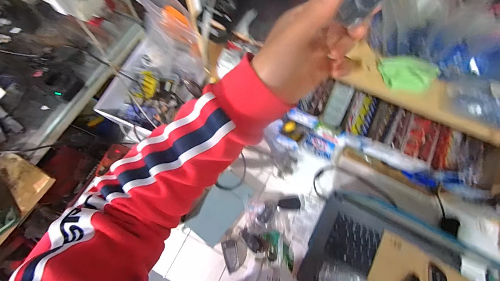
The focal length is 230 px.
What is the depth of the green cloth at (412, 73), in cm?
39.0
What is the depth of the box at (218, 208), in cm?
60.1
